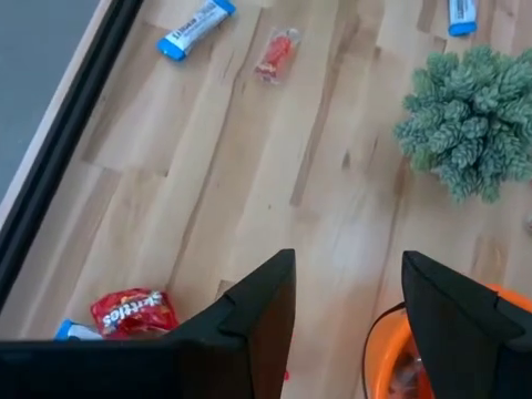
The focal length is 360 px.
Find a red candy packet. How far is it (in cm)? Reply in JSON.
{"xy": [133, 311], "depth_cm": 32.0}
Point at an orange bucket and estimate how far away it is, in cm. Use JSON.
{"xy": [389, 338], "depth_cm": 26.5}
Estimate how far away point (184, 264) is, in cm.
36.5
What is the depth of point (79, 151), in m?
0.368
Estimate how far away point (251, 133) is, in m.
0.398
